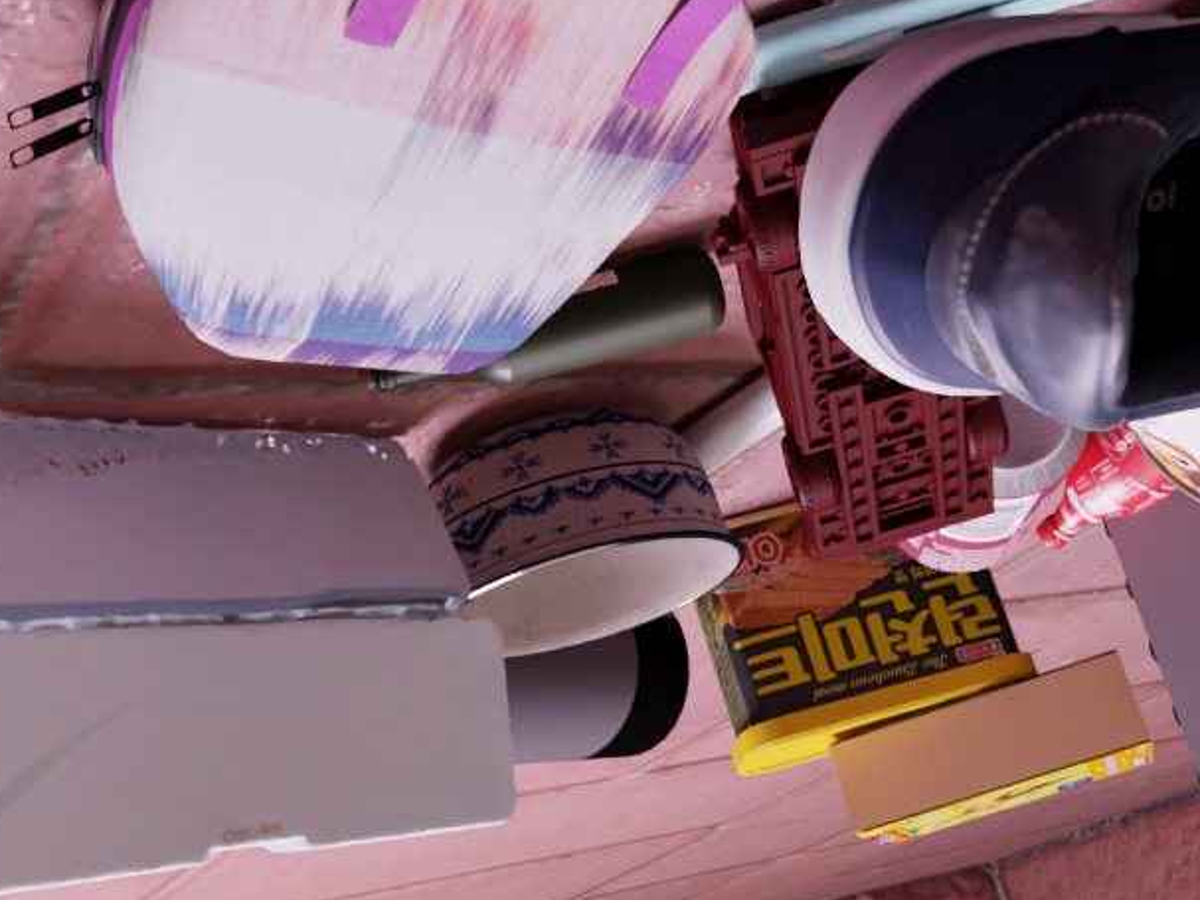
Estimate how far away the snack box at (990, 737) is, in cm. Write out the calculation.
Opposite edges: (846, 800), (1139, 706)
Physical span: about 13.5 cm
Span in pixels = sqrt((1139 - 846)^2 + (800 - 706)^2) = 308 px
Focal length: about 1810 px
Depth = focal length * physical span / span in pixels = 1810 * 13.5 / 308 = 79.3 cm
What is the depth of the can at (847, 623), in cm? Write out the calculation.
Opposite edges: (715, 669), (992, 576)
Physical span: about 12.9 cm
Span in pixels = sqrt((992 - 715)^2 + (669 - 576)^2) = 292 px
Depth = focal length * physical span / span in pixels = 1810 * 12.9 / 292 = 80.0 cm
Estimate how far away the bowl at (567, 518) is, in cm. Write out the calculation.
Opposite edges: (456, 554), (710, 479)
Physical span: about 9.2 cm
Span in pixels = sqrt((710 - 456)^2 + (554 - 479)^2) = 265 px
Depth = focal length * physical span / span in pixels = 1810 * 9.2 / 265 = 62.8 cm
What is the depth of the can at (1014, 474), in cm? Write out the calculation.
Opposite edges: (1049, 417), (941, 572)
Physical span: about 7.2 cm
Span in pixels = sqrt((1049 - 941)^2 + (572 - 417)^2) = 189 px
Depth = focal length * physical span / span in pixels = 1810 * 7.2 / 189 = 69.0 cm
